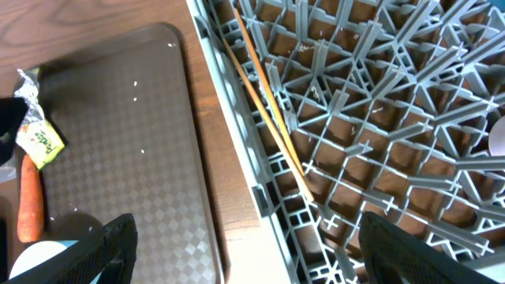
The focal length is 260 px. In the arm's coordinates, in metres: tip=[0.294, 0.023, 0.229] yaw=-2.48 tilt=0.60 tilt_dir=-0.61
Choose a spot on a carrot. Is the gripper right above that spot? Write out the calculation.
Carrot: at (30, 217)
Where the gripper would land: (287, 195)
Offset right in the picture ~ -0.367 m
Offset up in the picture ~ -0.038 m
Picture right, in the arm's axes = (cos(yaw), sin(yaw)) = (cos(-2.48), sin(-2.48)) = (-0.789, -0.614)
Picture up, in the arm's axes = (-sin(yaw), cos(yaw)) = (0.614, -0.789)
Move = offset right * picture right + offset up * picture up = -0.367 * (-0.789, -0.614) + (-0.038) * (0.614, -0.789) = (0.266, 0.255) m
Goal = tip + move = (0.294, 0.023) + (0.266, 0.255) = (0.560, 0.278) m
Length of the move = sqrt(0.266**2 + 0.255**2) = 0.368 m
Lined up (within 0.02 m)? 0.368 >= 0.02, so no
